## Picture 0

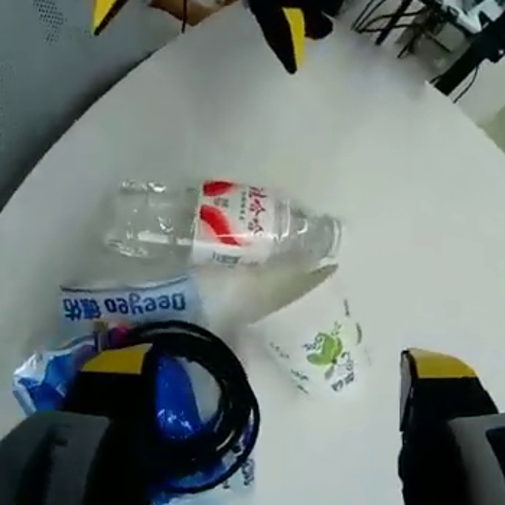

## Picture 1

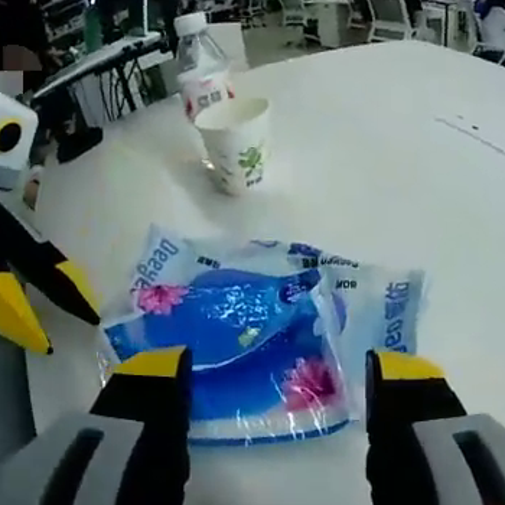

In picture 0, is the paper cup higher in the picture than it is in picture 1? no
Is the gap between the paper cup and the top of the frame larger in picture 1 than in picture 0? no
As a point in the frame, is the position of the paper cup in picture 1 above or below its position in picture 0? above
